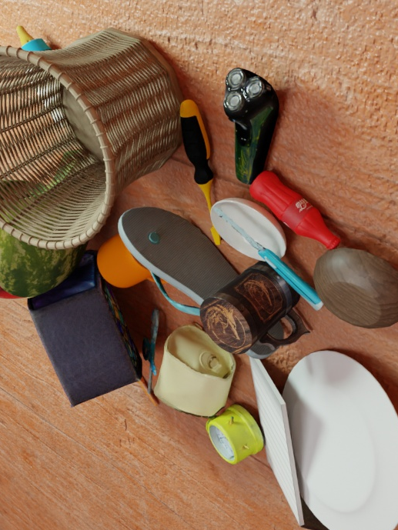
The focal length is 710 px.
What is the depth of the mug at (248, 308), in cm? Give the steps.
Opposite edges: (217, 344), (293, 289)
Actual span across the line of sight ≈ 11.7 cm
Span in pixels = √((293 − 217)² + (344 − 289)²) = 94 px
Depth = focal length × actual span / span in pixels = 710 × 11.7 / 94 = 88.4 cm
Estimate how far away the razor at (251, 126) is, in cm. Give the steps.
Opposite edges: (252, 71), (244, 184)
Actual span across the line of sight ≈ 12.4 cm
Span in pixels = √((252 − 244)² + (184 − 71)²) = 113 px
Depth = focal length × actual span / span in pixels = 710 × 12.4 / 113 = 77.9 cm
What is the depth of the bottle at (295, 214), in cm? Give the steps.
Opposite edges: (255, 179), (337, 246)
Actual span across the line of sight ≈ 12.0 cm
Span in pixels = √((337 − 255)² + (246 − 179)²) = 106 px
Depth = focal length × actual span / span in pixels = 710 × 12.0 / 106 = 80.4 cm
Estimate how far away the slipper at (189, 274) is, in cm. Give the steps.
Opposite edges: (119, 217), (275, 349)
Actual span across the line of sight ≈ 27.2 cm
Span in pixels = √((275 − 119)² + (349 − 217)²) = 204 px
Depth = focal length × actual span / span in pixels = 710 × 27.2 / 204 = 94.7 cm
